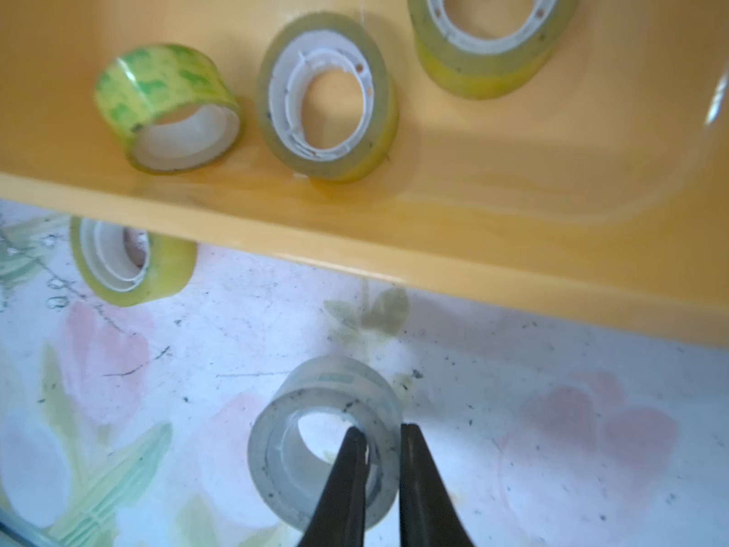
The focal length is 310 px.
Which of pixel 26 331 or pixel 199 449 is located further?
pixel 26 331

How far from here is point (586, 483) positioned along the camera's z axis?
0.359ft

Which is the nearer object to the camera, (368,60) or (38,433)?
(368,60)

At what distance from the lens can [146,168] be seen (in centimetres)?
10.8

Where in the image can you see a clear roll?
[335,382]

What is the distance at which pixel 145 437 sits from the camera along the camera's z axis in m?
0.163

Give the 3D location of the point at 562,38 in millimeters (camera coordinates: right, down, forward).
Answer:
(64, -70, 94)

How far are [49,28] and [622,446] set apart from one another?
0.827ft

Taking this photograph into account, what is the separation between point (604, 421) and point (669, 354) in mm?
30

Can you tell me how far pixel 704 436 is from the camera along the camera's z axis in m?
0.098

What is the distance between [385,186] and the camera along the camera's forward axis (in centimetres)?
11.4

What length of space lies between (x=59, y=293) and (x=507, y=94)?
0.227 metres

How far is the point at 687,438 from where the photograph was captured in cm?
9.9

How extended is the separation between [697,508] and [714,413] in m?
0.033

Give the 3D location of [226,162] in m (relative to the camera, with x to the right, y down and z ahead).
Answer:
(-0.055, -0.042, 0.126)

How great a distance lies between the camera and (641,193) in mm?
92

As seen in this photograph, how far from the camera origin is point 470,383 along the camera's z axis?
11.6cm

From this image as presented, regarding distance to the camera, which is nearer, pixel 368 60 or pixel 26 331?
pixel 368 60
